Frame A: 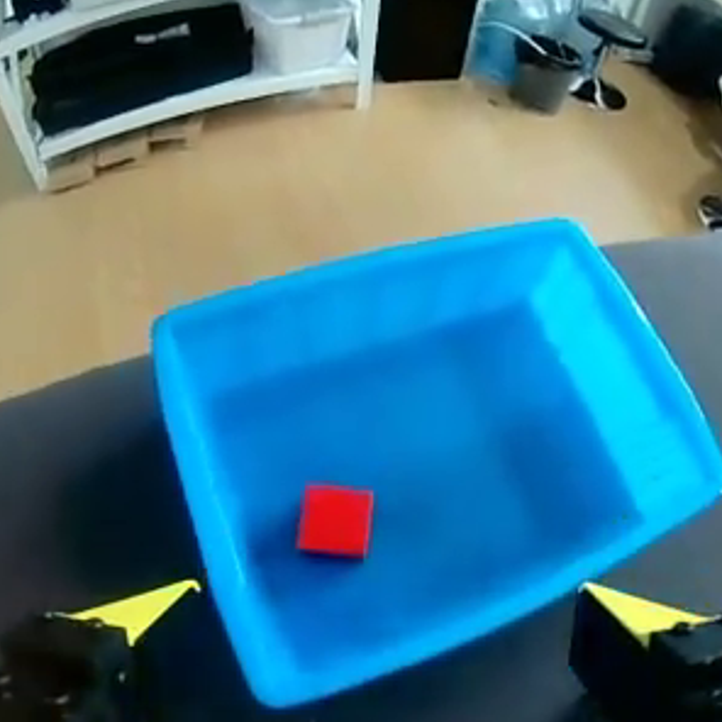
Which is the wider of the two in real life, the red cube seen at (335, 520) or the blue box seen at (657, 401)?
The blue box
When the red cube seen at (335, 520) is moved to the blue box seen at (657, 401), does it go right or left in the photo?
Right
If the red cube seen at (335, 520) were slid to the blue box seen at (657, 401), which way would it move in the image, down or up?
Up
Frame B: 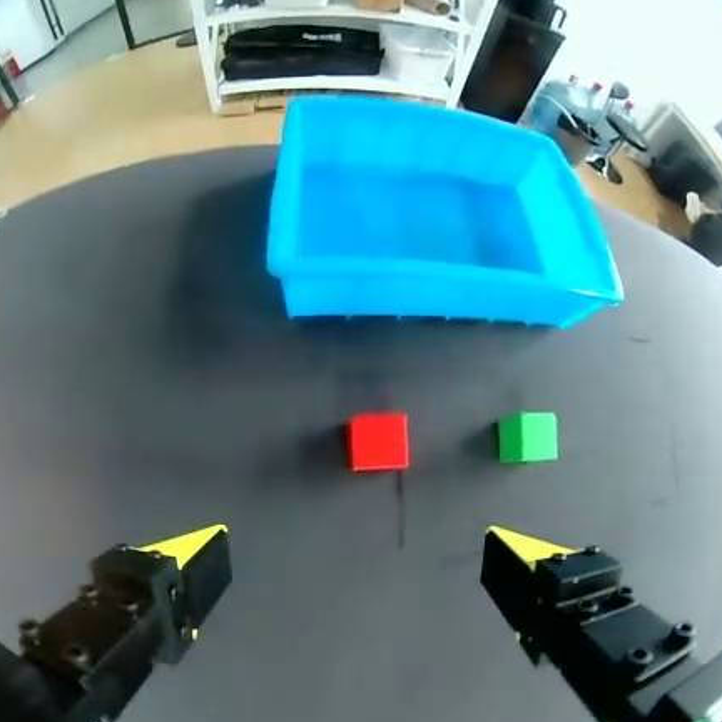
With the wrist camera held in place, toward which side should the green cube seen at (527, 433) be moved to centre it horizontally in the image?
Left
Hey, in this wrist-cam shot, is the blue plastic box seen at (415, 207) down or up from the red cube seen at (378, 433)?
Up
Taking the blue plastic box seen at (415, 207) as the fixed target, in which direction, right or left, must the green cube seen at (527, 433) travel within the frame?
Left
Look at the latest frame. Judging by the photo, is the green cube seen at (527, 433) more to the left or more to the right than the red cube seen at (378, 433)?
Right
